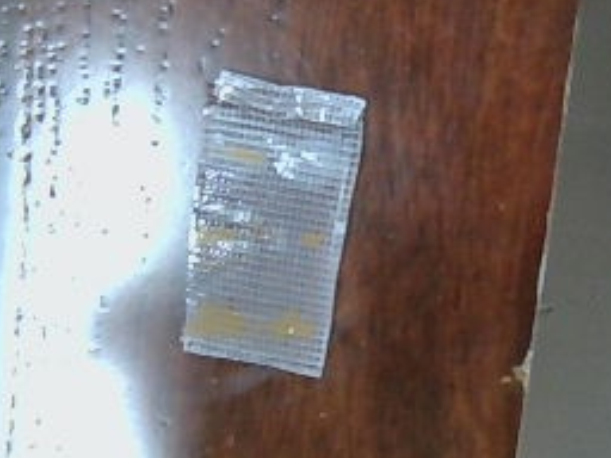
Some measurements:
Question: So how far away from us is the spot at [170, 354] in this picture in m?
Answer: 0.240 metres.

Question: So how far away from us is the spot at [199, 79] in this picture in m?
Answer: 0.229 metres.

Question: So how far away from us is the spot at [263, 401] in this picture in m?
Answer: 0.239 metres.

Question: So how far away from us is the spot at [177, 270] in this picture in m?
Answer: 0.236 metres.

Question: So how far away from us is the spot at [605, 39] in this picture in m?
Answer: 0.408 metres.

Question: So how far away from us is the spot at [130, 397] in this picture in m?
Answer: 0.242 metres.

